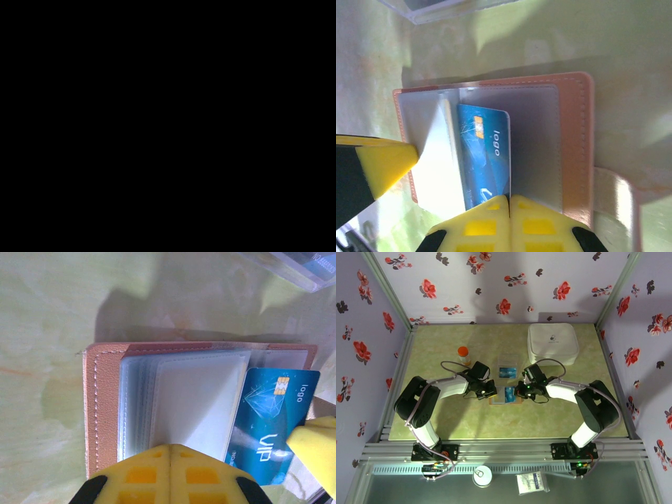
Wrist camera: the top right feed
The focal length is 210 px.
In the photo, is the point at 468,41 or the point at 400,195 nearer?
the point at 468,41

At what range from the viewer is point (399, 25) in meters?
0.154

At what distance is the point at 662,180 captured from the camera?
0.248ft

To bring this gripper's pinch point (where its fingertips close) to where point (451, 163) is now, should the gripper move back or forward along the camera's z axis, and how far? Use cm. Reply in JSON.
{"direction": "forward", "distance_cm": 3.9}

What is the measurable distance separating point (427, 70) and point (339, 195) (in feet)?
0.304

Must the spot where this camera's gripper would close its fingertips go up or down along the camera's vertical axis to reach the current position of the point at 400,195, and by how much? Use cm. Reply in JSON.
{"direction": "down", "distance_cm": 4.1}

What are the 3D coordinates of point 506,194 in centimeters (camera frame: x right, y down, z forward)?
(0.0, 3.3, 10.1)

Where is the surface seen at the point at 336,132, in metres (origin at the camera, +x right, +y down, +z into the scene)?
(-0.270, 0.009, 0.323)

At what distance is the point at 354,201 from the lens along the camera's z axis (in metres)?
0.119

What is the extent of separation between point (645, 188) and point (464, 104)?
0.094 metres

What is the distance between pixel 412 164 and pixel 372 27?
13.0cm

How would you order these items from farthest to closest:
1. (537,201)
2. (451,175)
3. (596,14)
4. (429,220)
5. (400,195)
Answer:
(400,195) > (429,220) > (451,175) > (537,201) > (596,14)

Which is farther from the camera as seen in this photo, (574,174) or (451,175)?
(451,175)

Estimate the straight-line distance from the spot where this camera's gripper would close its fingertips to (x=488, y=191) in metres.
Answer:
0.023

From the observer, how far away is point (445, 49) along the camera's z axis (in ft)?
0.425

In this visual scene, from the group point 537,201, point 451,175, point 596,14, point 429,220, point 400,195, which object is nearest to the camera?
point 596,14

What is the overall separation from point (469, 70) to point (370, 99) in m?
0.157

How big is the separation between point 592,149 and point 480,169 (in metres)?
0.060

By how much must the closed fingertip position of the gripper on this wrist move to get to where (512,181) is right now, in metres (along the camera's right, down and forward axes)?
(0.002, -0.006, 0.022)

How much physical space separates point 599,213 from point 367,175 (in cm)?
12.9

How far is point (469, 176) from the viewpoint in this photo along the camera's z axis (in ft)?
0.409

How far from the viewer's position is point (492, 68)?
0.111 metres

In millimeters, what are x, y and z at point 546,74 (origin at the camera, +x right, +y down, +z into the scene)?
(19, -24, 94)

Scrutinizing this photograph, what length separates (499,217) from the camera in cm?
7.1

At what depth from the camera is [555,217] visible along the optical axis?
7.0 centimetres

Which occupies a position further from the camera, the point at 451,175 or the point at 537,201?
the point at 451,175

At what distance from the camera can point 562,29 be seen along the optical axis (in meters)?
0.085
